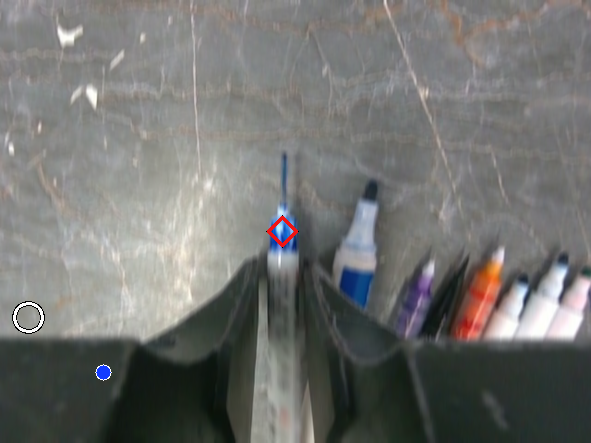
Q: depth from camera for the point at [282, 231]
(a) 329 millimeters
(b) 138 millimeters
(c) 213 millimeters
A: b
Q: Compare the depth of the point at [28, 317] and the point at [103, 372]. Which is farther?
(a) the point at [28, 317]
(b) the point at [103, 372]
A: a
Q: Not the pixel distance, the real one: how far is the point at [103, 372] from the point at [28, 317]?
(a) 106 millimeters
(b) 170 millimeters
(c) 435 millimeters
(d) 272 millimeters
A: b
